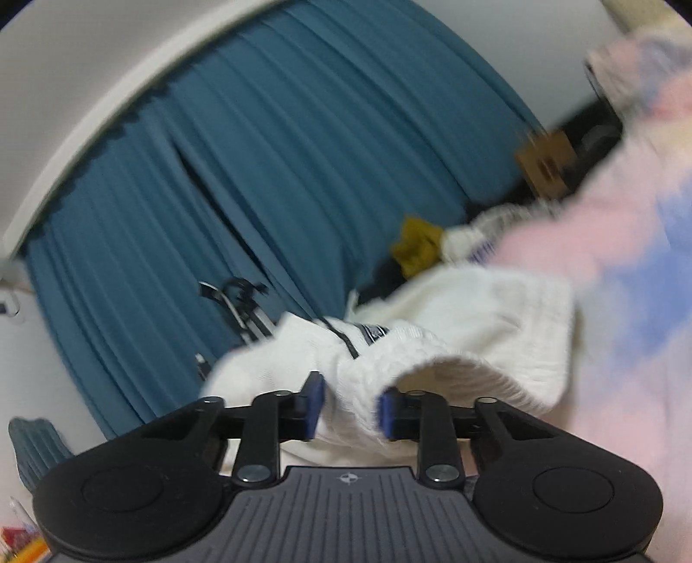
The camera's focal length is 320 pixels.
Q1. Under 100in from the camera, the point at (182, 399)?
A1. Yes

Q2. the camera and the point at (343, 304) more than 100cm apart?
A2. Yes

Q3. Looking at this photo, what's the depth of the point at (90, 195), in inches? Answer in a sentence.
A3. The point at (90, 195) has a depth from the camera of 55.7in.

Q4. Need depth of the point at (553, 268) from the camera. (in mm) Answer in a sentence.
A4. Seen from the camera, the point at (553, 268) lies at a depth of 364mm.

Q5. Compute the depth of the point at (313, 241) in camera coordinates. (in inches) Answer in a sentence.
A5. In camera coordinates, the point at (313, 241) has a depth of 59.7in.

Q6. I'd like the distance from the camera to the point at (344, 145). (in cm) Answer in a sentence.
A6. The point at (344, 145) sits 151.2cm from the camera.

